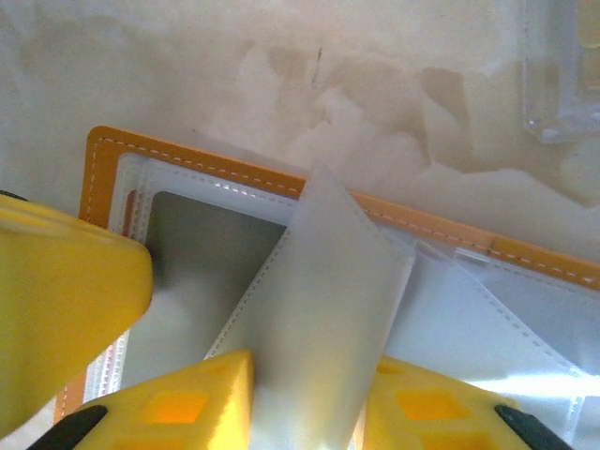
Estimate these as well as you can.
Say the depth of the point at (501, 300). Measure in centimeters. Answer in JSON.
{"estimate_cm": 8.2}

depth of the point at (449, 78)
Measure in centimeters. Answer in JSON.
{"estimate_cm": 8.1}

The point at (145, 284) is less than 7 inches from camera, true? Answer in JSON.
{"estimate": true}

